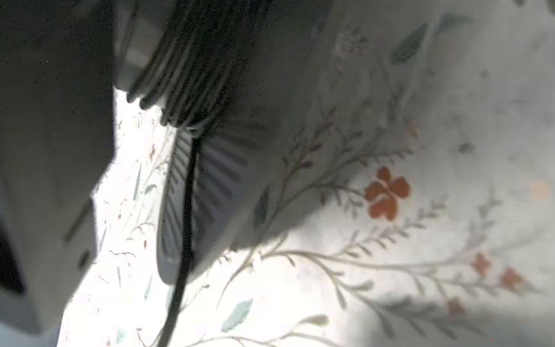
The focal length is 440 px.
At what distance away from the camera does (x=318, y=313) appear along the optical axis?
0.426 feet

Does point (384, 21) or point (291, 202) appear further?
point (291, 202)

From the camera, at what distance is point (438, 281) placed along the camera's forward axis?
97 millimetres

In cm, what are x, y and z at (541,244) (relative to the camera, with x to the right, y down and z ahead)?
(4.7, 1.2, 8.1)

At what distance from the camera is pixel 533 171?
0.085m

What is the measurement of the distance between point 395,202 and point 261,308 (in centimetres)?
6.8

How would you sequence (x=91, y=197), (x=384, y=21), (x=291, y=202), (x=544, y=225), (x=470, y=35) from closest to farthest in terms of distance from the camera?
1. (x=91, y=197)
2. (x=544, y=225)
3. (x=470, y=35)
4. (x=384, y=21)
5. (x=291, y=202)

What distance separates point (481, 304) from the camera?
0.290 ft

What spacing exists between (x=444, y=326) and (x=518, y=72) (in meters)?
0.051

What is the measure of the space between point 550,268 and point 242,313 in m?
0.112

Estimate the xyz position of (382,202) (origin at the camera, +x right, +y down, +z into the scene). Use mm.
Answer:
(27, 7, 116)

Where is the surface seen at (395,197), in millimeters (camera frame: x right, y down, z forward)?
(29, 6, 113)

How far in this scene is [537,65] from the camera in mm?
88

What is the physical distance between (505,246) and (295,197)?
76mm

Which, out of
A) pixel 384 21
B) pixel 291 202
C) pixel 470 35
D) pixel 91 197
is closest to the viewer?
pixel 91 197

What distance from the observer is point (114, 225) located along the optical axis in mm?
397

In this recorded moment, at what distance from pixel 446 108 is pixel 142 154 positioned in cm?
29.4

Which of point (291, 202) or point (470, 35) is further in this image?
point (291, 202)

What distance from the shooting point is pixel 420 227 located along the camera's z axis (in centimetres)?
10.4

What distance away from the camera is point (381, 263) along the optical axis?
0.113 meters

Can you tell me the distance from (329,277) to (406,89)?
0.176 feet

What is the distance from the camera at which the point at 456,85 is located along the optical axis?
103mm
